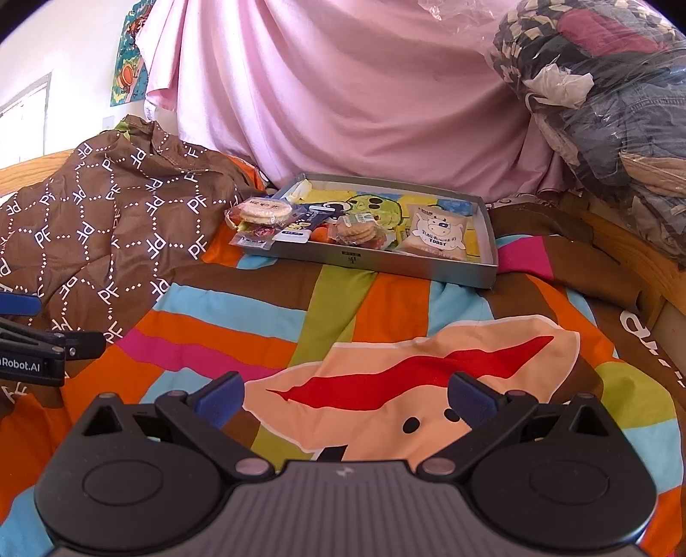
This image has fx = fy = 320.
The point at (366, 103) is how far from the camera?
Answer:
21.7 in.
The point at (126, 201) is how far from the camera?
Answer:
15.6 in.
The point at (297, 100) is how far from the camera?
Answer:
22.2 in.
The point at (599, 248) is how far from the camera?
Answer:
18.1 in.
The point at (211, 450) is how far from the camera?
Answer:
2.3 in.
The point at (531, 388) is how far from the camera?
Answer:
9.7 in.
